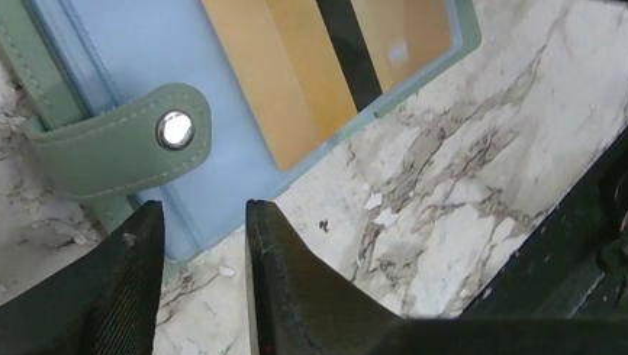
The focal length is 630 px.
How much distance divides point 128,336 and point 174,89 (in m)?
0.06

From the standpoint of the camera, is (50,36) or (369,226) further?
(369,226)

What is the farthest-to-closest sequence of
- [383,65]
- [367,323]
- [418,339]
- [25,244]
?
[383,65] > [25,244] > [367,323] > [418,339]

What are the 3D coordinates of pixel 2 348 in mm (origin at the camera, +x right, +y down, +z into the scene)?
(-32, 17, 61)

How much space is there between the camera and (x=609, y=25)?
1.081 feet

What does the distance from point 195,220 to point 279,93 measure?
46mm

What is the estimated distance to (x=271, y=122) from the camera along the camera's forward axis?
0.19 m

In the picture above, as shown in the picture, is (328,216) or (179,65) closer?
(179,65)

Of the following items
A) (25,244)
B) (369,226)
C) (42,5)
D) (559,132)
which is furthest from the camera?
(559,132)

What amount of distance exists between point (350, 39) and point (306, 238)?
0.07 meters

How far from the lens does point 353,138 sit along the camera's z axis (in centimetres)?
22.9

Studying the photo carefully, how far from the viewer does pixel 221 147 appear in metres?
0.18

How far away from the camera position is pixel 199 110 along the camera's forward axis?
0.472ft

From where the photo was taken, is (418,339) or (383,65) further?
(383,65)

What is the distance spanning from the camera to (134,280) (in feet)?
0.33

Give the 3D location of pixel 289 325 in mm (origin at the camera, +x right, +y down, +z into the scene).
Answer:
(-3, 18, 77)

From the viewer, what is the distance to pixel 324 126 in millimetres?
203

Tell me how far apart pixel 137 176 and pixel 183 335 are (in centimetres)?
7.5

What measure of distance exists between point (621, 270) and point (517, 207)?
0.11 m

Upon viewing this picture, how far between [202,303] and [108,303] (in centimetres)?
12.0

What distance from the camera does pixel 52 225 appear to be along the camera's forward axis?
162 millimetres

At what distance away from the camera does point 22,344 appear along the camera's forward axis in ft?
0.21

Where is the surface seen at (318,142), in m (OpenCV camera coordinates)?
(0.001, -0.011, 0.204)
